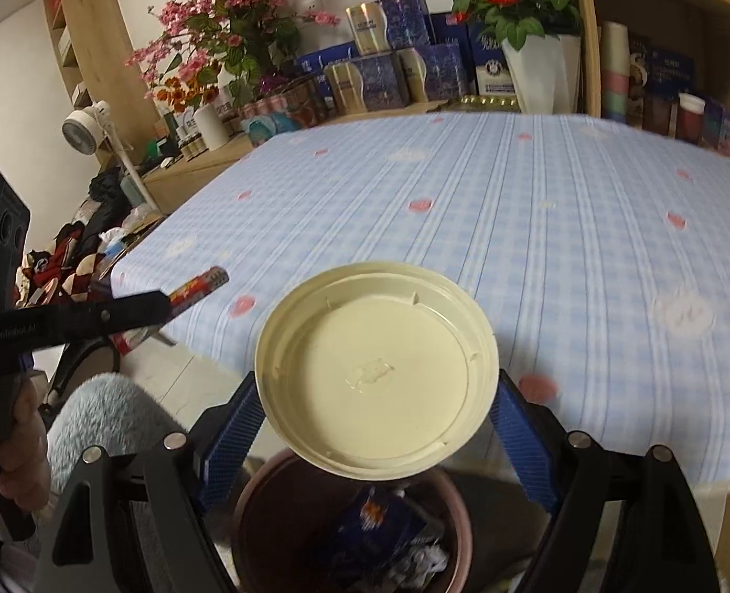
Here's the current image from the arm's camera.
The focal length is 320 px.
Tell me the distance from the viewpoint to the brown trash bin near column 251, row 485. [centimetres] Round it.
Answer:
The brown trash bin near column 251, row 485 sits about 31 cm away.
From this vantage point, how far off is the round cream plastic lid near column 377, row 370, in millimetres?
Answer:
The depth is 120 mm.
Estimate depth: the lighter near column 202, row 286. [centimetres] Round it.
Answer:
Roughly 17 cm.
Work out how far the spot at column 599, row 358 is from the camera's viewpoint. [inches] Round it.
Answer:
The depth is 6 in.
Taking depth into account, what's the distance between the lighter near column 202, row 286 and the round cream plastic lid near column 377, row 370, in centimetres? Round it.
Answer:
Best guess: 12 cm.
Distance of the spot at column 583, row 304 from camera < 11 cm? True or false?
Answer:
false
